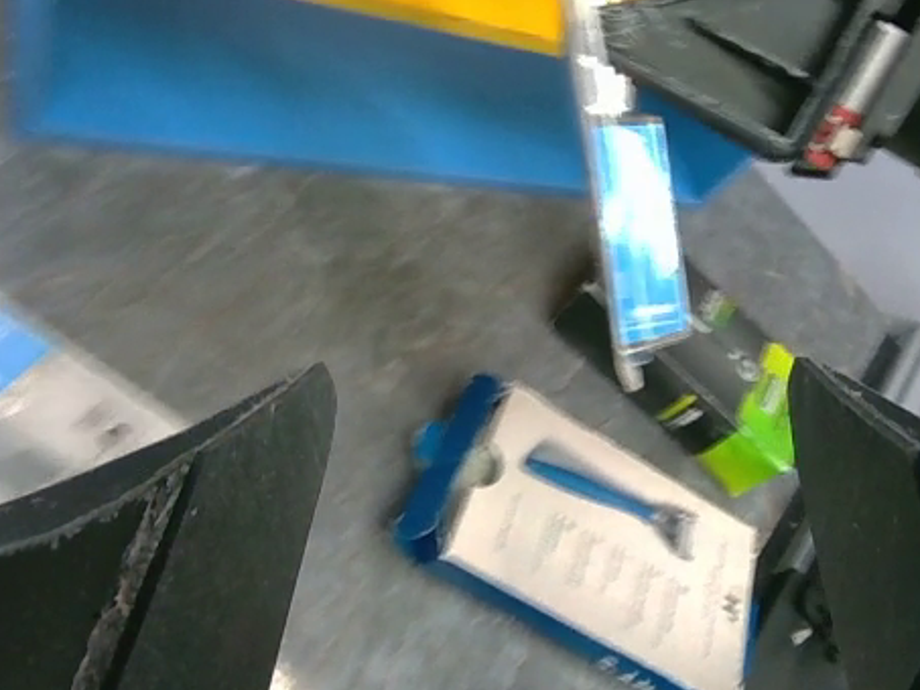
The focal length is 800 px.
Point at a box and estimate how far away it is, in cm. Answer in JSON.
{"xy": [531, 512], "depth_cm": 42.7}
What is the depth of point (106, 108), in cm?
43.7
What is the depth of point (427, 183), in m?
0.554
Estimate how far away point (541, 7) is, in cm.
47.9
